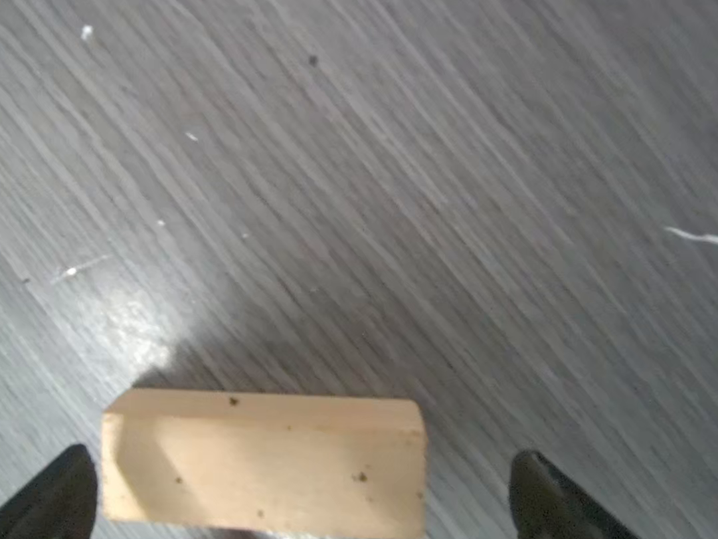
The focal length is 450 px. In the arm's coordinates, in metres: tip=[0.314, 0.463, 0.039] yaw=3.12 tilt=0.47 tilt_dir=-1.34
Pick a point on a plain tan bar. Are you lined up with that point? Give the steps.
Plain tan bar: pixel (266, 466)
Going straight down, the gripper lands at: (305, 456)
Offset right in the picture ≈ -0.009 m
Offset up in the picture ≈ -0.002 m
Picture right, in the arm's axes = (cos(yaw), sin(yaw)) = (cos(3.12), sin(3.12)) = (-1.000, 0.022)
Picture up, in the arm's axes = (-sin(yaw), cos(yaw)) = (-0.022, -1.000)
Move = offset right × picture right + offset up × picture up = -0.009 × (-1.000, 0.022) + (-0.002) × (-0.022, -1.000) = (0.009, 0.002) m
Target = tip + move = (0.314, 0.463) + (0.009, 0.002) = (0.323, 0.465) m
Distance to move = √(0.009² + 0.002²) = 0.009 m
Lined up (within 0.02 m)? 0.009 < 0.02, so yes
